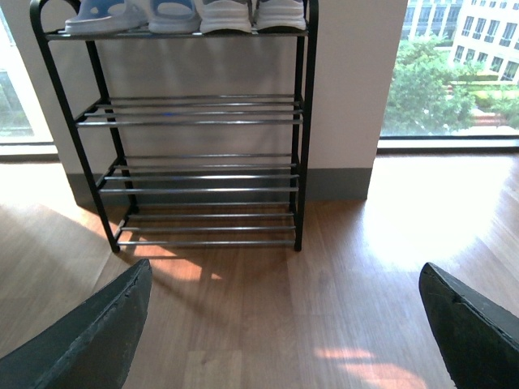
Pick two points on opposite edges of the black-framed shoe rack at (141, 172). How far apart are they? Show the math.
Real span ≈ 50.6 cm
Opposite edges: (67, 126), (310, 126)
Apparent span = 310 − 67 = 243 px
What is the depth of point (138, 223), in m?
0.942
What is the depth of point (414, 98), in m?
1.254
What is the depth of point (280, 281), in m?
0.753
